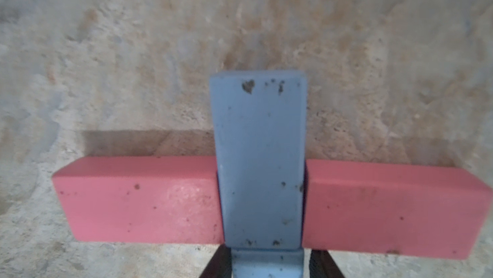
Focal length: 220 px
I need to center on the pink block seen at x=404, y=209. Shift left or right?
right

which way in the cam pic up or down so the jaws face the pink block seen at x=404, y=209
up

Estimate depth: the pink block seen at x=404, y=209. Roughly is fine.
approx. 77 mm

